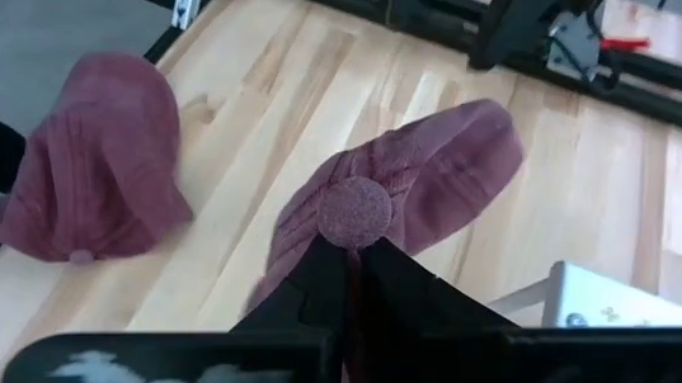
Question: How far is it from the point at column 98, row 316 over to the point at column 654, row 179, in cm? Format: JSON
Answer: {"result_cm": 53.1}

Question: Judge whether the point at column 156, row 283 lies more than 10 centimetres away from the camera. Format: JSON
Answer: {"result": true}

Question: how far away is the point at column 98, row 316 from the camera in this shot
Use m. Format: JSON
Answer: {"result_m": 0.326}

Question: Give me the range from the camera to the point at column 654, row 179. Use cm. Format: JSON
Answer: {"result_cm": 42.5}

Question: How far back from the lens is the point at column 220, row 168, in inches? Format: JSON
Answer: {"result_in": 15.4}

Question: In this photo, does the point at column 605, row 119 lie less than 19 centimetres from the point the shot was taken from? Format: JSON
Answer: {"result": false}

